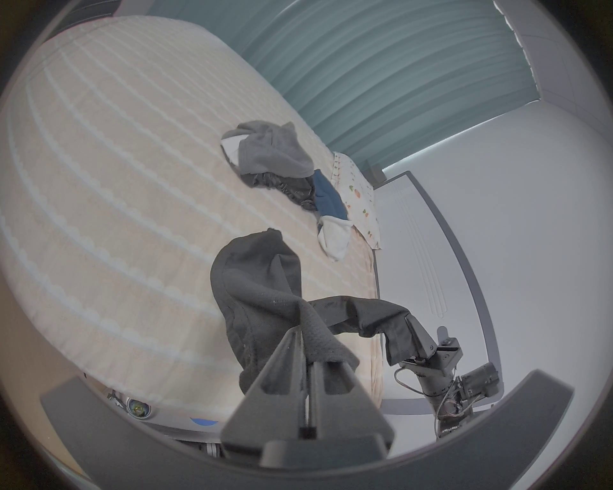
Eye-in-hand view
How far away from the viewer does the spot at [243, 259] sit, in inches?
10.4 in, roughly.
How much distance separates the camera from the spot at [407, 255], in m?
It's about 0.751 m away.
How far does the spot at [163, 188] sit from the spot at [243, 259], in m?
About 0.189 m, straight-line.
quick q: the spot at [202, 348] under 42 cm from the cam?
yes
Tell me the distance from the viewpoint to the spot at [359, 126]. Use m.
About 1.253 m from the camera.
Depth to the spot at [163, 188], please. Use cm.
That's 22.0 cm.
